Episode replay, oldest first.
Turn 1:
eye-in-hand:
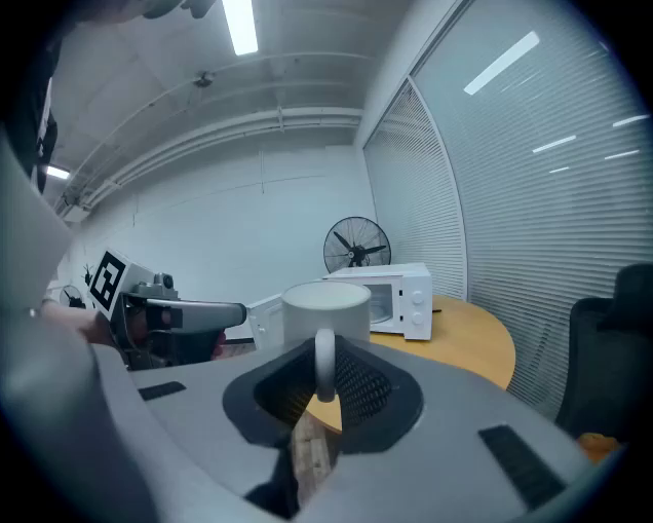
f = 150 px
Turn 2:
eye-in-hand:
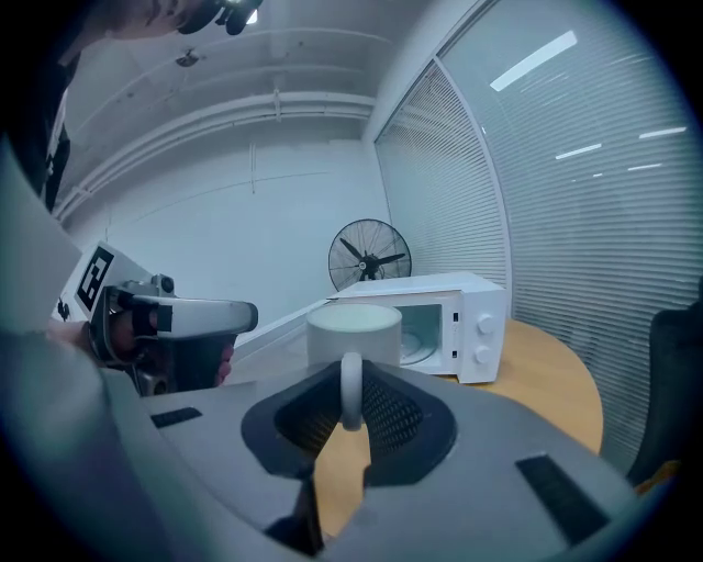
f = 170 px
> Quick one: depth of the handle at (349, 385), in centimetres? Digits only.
9.4
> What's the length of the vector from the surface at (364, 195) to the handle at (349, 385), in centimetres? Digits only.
196.7
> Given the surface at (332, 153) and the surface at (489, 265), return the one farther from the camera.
surface at (332, 153)
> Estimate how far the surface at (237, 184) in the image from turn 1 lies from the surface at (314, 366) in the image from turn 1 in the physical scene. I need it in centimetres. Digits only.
238.8
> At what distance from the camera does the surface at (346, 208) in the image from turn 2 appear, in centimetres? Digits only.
173.9
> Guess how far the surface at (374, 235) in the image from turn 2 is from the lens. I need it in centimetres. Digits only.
136.4
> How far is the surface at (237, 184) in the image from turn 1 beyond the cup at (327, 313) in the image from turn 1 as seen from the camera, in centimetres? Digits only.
171.0
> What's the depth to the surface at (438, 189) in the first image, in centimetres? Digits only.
84.2
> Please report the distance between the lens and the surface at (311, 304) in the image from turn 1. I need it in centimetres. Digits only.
11.6
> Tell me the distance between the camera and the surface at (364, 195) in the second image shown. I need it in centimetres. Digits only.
177.3
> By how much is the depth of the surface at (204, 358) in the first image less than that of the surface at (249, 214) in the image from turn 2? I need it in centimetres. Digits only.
137.4
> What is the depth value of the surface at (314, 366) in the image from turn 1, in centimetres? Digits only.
9.4
